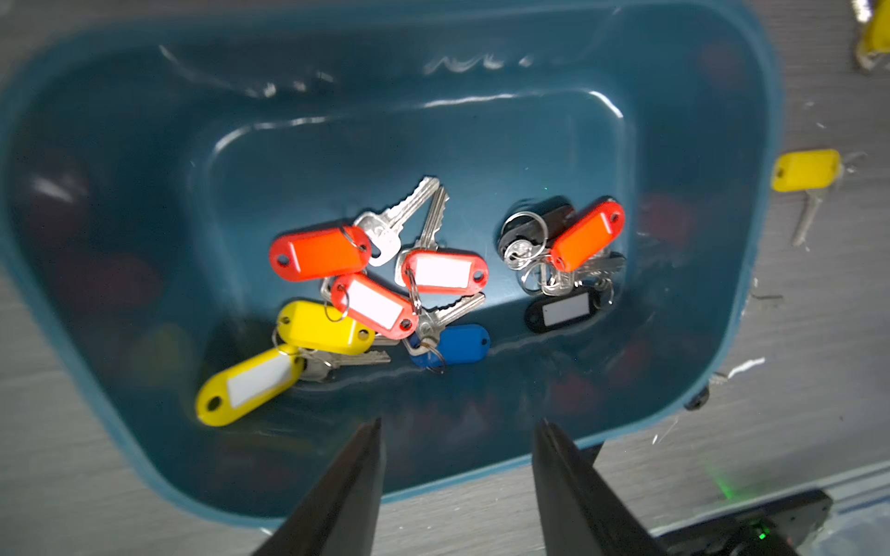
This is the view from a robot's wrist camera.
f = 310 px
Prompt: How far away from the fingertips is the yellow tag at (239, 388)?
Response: approx 10.4 centimetres

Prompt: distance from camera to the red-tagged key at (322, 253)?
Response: Somewhere near 14.8 centimetres.

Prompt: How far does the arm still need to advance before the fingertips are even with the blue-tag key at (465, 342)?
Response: Approximately 7.8 centimetres.

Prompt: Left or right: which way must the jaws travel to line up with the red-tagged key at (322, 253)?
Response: Left, judging by the image.

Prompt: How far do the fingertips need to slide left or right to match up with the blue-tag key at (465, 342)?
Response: Just about 0.9 centimetres to the right.

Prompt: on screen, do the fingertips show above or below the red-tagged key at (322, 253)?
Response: In the picture, the fingertips are below the red-tagged key at (322, 253).

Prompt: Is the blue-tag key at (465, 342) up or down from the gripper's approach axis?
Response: It's down in the gripper's frame.

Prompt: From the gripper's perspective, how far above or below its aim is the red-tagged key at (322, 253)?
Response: Approximately 2.8 centimetres up.

